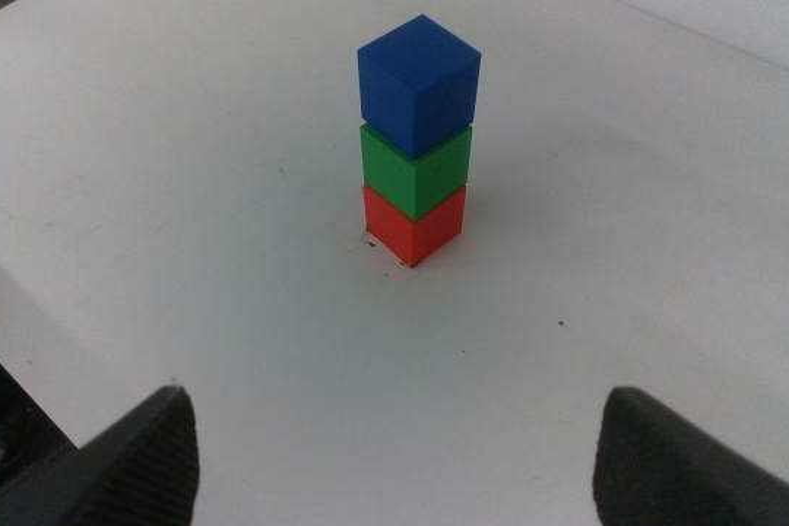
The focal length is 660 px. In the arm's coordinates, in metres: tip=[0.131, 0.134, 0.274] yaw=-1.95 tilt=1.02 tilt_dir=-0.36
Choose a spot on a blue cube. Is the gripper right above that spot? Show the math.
Blue cube: at (420, 65)
Where the gripper would land: below the picture
Offset right in the picture ≈ 0.021 m
Offset up in the picture ≈ 0.253 m
Picture right, in the arm's axes = (cos(yaw), sin(yaw)) = (cos(-1.95), sin(-1.95)) = (-0.370, -0.929)
Picture up, in the arm's axes = (-sin(yaw), cos(yaw)) = (0.929, -0.370)
Move = offset right · picture right + offset up · picture up = 0.021 · (-0.370, -0.929) + 0.253 · (0.929, -0.370) = (0.227, -0.113) m
New position = tip + move = (0.131, 0.134) + (0.227, -0.113) = (0.358, 0.021) m
Length of the move = √(0.227² + (-0.113)²) = 0.254 m
Lined up (within 0.02 m)? 0.254 ≥ 0.02, so no
